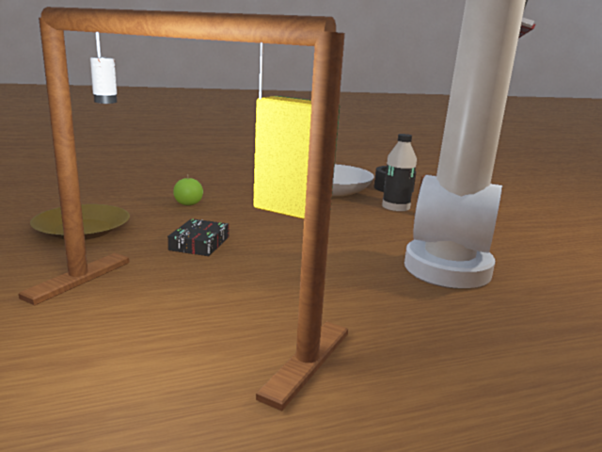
- camera to the box @ 198,237 distance pls
Measure in metres. Answer in a sentence.
- The scene depth at the box @ 198,237 is 0.816 m.
- Would the surface at 258,407 be farther from the viewpoint than the battery @ 103,80?
- no
- What's the difference between how far the surface at 441,116 is and how far the surface at 197,190 is from the camera in metres? Answer in a sentence.
- Subtracting the depth of the surface at 197,190 from that of the surface at 441,116 gives 1.673 m.
- Camera-to-surface at 73,346 range in metres? Answer in a sentence.
- The surface at 73,346 appears at a camera distance of 0.565 m.
- I want to know how far the sponge @ 282,154 is from the camera. Measure in metres. Answer in a sentence.
- The distance between the camera and the sponge @ 282,154 comes out to 0.492 m.
- Between the bottle @ 400,175 and the battery @ 103,80, how far is it in metres? Answer in a sentence.
- The distance separating the battery @ 103,80 and the bottle @ 400,175 is roughly 0.665 m.
- How far is the bottle @ 400,175 from where the picture was taken in metres? Answer in a sentence.
- From the viewpoint of this photo, the bottle @ 400,175 is 1.071 m away.
- Can you tell if the surface at 436,280 is closer to the camera than the surface at 160,376?
- no
